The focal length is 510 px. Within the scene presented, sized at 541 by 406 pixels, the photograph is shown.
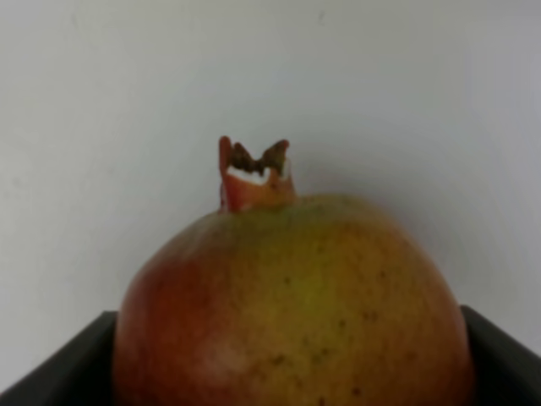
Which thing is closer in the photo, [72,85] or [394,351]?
[394,351]

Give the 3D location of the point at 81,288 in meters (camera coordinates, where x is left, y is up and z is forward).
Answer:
(0.057, -0.024, 0.154)

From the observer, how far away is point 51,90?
14.8cm

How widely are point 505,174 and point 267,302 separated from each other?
0.382 feet

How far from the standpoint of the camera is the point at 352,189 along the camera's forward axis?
160 millimetres

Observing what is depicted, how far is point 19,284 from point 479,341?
4.96 inches

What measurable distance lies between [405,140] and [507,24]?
4.8 cm

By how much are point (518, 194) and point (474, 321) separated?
0.260ft

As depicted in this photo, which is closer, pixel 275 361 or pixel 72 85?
pixel 275 361

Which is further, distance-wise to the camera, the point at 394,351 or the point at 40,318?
the point at 40,318

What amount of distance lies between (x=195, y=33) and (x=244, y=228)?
8.3 cm

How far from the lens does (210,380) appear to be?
80 mm

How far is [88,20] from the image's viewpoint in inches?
5.79

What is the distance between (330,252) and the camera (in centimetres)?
8.6

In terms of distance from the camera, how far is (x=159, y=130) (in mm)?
152

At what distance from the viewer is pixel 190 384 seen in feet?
0.266

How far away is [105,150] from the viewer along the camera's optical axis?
0.496 ft

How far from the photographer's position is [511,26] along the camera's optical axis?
16.1 cm

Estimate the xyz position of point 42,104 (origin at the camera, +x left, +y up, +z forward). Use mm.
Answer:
(65, 29, 148)

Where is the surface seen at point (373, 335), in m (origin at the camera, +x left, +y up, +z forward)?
(-0.016, -0.021, 0.082)

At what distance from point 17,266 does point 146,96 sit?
63 millimetres
